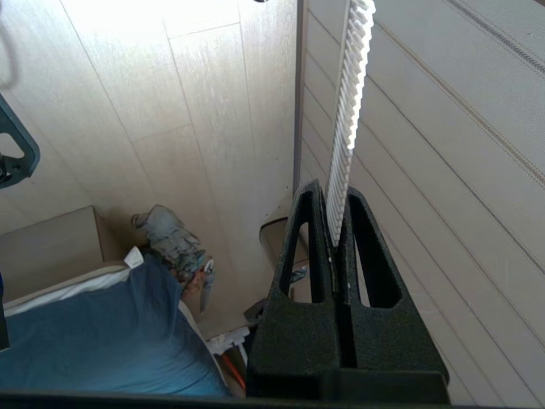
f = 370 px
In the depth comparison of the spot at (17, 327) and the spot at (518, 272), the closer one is the spot at (518, 272).
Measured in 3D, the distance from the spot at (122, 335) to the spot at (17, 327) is 271 mm.
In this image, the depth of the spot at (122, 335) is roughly 1000 mm.
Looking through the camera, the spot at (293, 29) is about 1076 mm away.
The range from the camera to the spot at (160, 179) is 1313 mm.
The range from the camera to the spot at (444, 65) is 594 mm.
